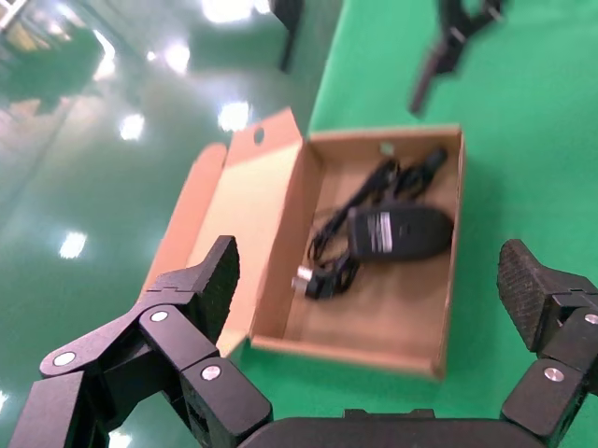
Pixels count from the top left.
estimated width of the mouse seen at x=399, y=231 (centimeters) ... 5
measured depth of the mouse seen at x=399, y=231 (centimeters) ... 37
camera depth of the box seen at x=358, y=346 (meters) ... 0.39
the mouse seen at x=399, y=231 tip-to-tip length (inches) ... 4
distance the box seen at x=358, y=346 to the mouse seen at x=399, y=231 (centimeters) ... 12
